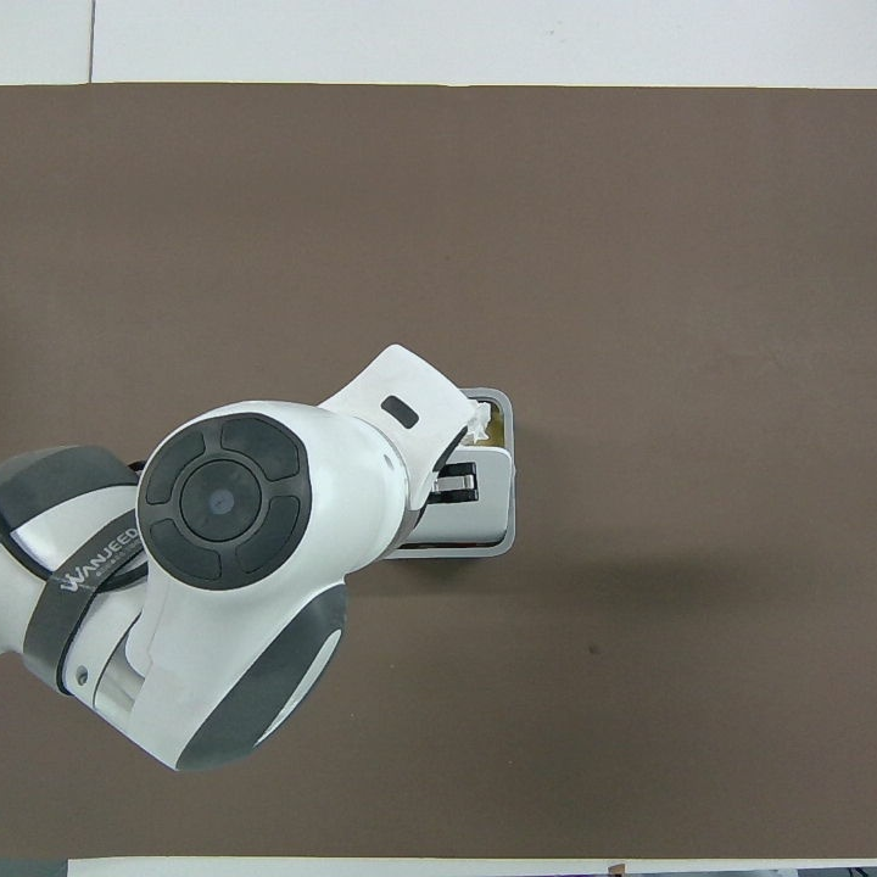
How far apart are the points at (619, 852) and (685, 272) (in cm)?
58.8
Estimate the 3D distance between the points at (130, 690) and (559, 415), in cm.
58.0
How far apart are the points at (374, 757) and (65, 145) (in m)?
0.711
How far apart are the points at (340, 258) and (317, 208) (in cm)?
6.0
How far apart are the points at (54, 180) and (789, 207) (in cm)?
78.0
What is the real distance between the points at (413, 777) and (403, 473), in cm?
48.9
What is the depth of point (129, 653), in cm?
35.1
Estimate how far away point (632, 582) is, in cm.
84.3
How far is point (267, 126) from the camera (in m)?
0.891
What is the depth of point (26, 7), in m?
0.915
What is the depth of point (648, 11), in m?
0.915
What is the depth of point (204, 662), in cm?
34.2
